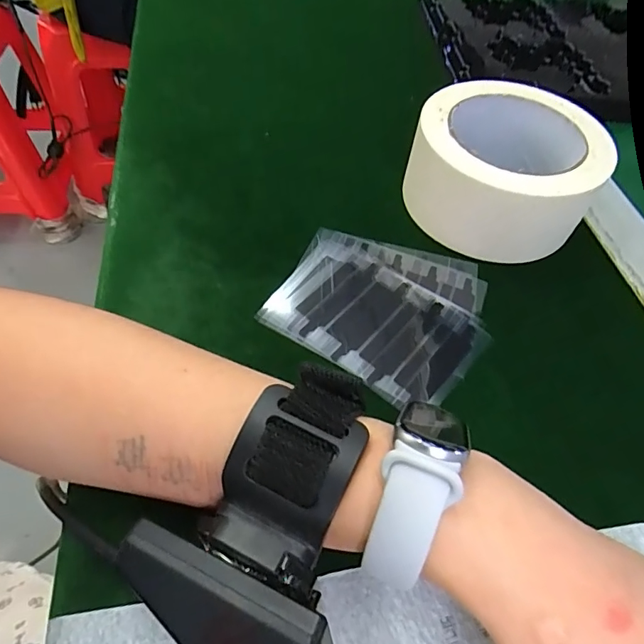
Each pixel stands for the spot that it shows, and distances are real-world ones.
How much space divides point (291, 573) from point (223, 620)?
0.075ft

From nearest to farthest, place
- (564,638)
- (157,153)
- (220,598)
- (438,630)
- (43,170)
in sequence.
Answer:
(564,638), (220,598), (438,630), (157,153), (43,170)

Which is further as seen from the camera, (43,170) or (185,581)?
(43,170)

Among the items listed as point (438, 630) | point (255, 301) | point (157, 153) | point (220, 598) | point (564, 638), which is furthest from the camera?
point (157, 153)

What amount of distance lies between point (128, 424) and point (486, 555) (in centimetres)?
11.5

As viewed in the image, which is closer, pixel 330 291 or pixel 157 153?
pixel 330 291

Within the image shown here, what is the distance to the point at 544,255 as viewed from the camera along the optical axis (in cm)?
29.3

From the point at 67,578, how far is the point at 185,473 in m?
0.070

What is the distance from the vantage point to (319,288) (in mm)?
263

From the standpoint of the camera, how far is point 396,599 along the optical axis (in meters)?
0.175

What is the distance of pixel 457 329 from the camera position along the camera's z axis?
9.91 inches

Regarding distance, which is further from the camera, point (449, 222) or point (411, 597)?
point (449, 222)

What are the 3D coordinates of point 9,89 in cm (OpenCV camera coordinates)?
(-78.8, -58.5, 117.6)

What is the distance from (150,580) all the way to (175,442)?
4.2cm

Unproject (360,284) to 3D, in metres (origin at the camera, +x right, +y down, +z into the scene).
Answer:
(0.022, -0.021, 0.266)

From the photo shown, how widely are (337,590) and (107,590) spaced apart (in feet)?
0.274

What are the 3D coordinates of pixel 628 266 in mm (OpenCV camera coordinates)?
(191, -34, 291)

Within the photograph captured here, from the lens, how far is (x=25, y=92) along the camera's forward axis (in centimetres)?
117.1

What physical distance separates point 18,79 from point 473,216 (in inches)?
52.26

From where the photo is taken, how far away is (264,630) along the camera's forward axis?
131 millimetres

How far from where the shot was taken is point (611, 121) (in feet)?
1.298

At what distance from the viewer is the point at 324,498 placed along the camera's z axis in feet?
0.442

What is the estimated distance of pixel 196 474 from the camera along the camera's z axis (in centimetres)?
15.3
